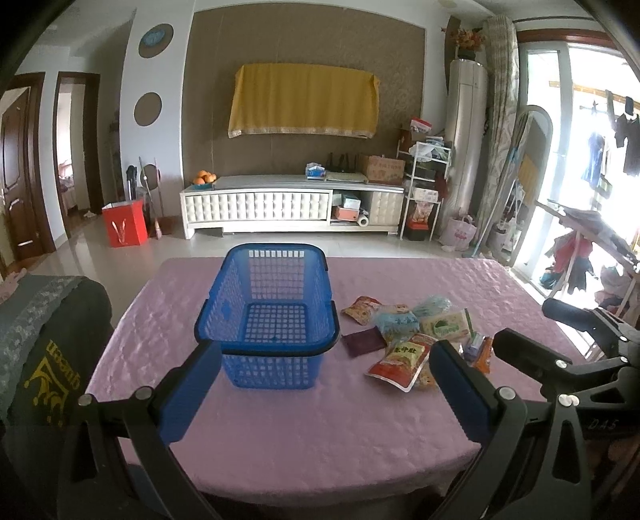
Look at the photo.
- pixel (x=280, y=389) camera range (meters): 0.32
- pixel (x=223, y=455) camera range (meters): 0.22
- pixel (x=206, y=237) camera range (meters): 1.69
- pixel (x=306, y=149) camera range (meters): 1.76
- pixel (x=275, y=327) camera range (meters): 0.44
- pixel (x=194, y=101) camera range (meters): 1.40
